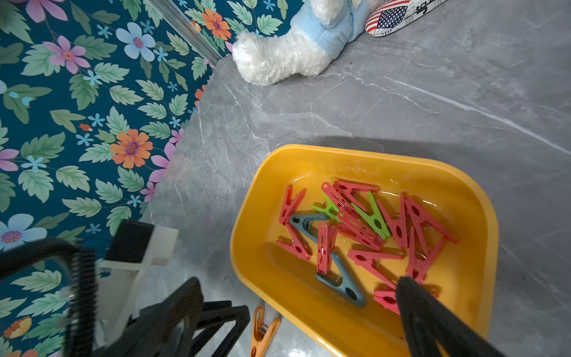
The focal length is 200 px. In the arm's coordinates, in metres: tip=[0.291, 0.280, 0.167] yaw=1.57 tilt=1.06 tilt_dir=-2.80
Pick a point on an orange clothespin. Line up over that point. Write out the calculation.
Orange clothespin: at (260, 339)
Going straight down, the gripper lands at: (369, 290)
Offset right in the image ≈ -0.136 m
Offset up in the image ≈ -0.049 m
Image right, in the arm's axes = (cos(yaw), sin(yaw)) = (cos(1.57), sin(1.57)) = (0.001, 1.000)
Image up, in the arm's axes = (-sin(yaw), cos(yaw)) = (-1.000, 0.001)
Move = offset right × image right + offset up × image up = -0.136 × (0.001, 1.000) + (-0.049) × (-1.000, 0.001) = (0.049, -0.136) m
Target = tip + move = (0.291, 0.280) + (0.049, -0.136) = (0.340, 0.144) m
Distance to move = √(0.049² + (-0.136)²) = 0.145 m
Lined up before the move (within 0.02 m)? 0.145 ≥ 0.02, so no
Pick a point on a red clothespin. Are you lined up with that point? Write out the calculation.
Red clothespin: at (290, 205)
Going straight down, the gripper lands at: (369, 290)
Offset right in the image ≈ -0.092 m
Offset up in the image ≈ 0.102 m
Image right, in the arm's axes = (cos(yaw), sin(yaw)) = (cos(1.57), sin(1.57)) = (0.001, 1.000)
Image up, in the arm's axes = (-sin(yaw), cos(yaw)) = (-1.000, 0.001)
Move = offset right × image right + offset up × image up = -0.092 × (0.001, 1.000) + 0.102 × (-1.000, 0.001) = (-0.102, -0.092) m
Target = tip + move = (0.291, 0.280) + (-0.102, -0.092) = (0.189, 0.188) m
Distance to move = √((-0.102)² + (-0.092)²) = 0.137 m
Lined up (within 0.02 m)? 0.137 ≥ 0.02, so no
